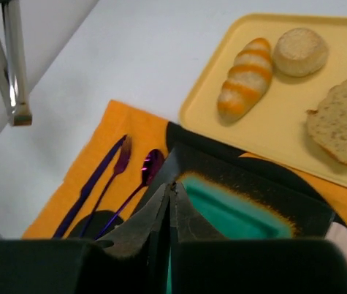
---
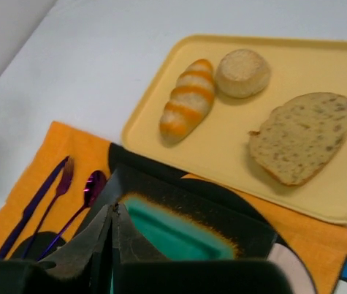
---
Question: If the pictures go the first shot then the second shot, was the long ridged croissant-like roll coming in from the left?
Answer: No

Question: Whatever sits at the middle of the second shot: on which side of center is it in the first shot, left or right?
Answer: Right

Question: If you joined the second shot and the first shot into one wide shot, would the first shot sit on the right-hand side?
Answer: No

